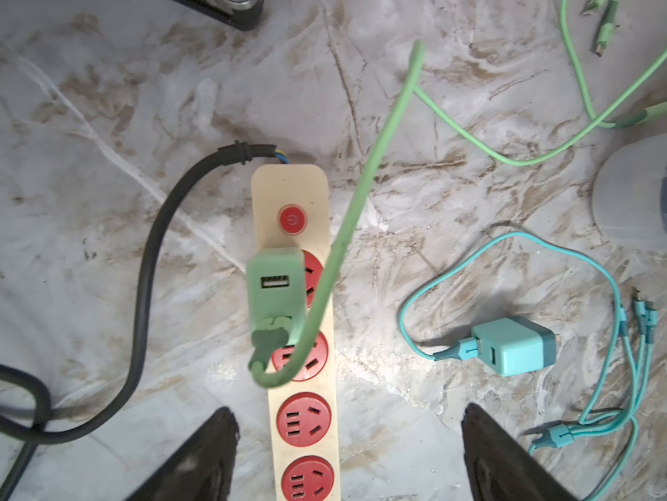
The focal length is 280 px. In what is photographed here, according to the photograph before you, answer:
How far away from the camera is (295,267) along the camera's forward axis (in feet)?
0.429

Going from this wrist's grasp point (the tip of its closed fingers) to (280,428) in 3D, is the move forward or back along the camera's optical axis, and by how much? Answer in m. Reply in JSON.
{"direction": "forward", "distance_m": 0.093}

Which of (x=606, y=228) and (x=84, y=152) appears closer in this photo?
(x=84, y=152)

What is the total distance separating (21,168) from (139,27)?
10.6cm

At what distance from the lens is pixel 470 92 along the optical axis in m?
0.210

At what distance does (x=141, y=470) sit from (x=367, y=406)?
0.564 feet

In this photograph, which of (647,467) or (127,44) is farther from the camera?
(647,467)

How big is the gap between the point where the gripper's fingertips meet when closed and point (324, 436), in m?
0.121

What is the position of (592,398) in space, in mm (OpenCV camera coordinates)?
(229, 122, 230)

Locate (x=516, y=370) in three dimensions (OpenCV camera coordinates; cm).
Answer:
(13.4, 8.2, 19.4)

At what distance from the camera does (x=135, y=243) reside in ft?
0.630

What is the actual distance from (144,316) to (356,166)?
16.1 cm

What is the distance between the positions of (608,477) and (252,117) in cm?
46.3

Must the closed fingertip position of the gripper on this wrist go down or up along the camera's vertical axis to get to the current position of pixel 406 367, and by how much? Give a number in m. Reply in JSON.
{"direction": "down", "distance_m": 0.037}

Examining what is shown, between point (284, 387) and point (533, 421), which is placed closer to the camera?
point (284, 387)

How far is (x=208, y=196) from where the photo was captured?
0.195m

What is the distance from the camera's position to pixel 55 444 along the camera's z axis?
199mm

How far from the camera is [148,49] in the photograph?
18.2 cm

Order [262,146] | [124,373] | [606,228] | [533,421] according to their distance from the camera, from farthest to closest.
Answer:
[533,421], [606,228], [124,373], [262,146]

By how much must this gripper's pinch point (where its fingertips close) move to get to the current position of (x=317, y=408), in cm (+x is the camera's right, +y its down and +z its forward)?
(-1.6, 4.7, 9.4)

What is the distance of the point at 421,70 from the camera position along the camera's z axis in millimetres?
202

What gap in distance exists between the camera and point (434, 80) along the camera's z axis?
0.674ft

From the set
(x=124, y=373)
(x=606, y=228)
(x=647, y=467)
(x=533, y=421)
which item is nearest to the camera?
(x=124, y=373)

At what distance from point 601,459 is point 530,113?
12.95 inches

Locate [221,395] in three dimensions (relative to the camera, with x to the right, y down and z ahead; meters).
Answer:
(-0.082, 0.101, 0.210)

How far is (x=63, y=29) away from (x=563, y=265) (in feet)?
1.270

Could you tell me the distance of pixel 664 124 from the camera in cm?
23.5
